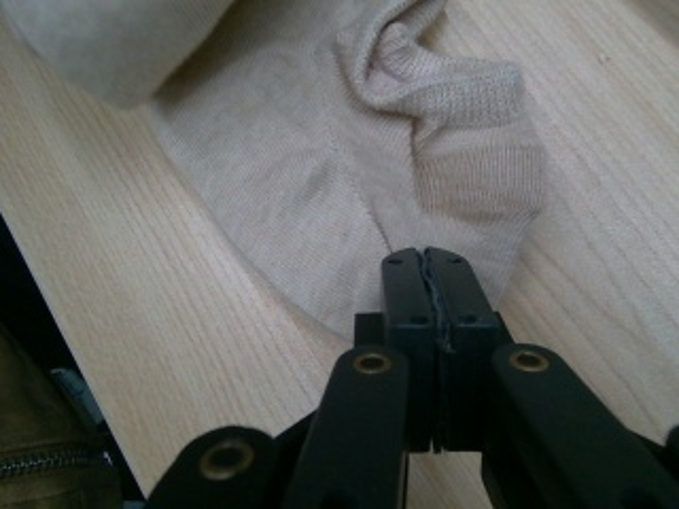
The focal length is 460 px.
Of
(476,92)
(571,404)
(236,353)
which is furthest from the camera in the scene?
(236,353)

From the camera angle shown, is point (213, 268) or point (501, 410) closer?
point (501, 410)

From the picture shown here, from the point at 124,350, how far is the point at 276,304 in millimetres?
43

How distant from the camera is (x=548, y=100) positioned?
11.4 cm

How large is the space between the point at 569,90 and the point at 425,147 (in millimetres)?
46

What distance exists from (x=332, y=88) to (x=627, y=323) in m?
0.093

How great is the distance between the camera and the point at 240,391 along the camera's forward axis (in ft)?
0.387

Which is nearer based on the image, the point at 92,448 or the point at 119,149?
the point at 119,149

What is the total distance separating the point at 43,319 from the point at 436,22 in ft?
0.664

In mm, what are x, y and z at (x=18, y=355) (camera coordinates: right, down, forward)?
(-131, 41, 200)

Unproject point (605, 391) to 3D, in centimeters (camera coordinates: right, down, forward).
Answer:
(6.0, 3.1, 9.9)

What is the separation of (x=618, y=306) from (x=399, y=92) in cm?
7.1

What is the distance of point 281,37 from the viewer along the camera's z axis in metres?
0.131

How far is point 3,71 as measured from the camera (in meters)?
0.154

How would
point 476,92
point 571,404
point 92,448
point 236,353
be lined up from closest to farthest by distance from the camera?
point 571,404, point 476,92, point 236,353, point 92,448

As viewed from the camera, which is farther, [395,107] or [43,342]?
[43,342]

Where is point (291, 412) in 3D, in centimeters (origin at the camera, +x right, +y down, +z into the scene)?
(-1.1, 3.9, 11.4)

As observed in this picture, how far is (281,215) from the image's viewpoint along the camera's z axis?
12.3 centimetres

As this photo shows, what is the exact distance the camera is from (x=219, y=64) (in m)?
0.136

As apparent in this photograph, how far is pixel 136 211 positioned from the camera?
0.441 feet

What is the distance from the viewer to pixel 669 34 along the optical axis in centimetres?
11.1

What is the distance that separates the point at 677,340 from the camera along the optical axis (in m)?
0.098
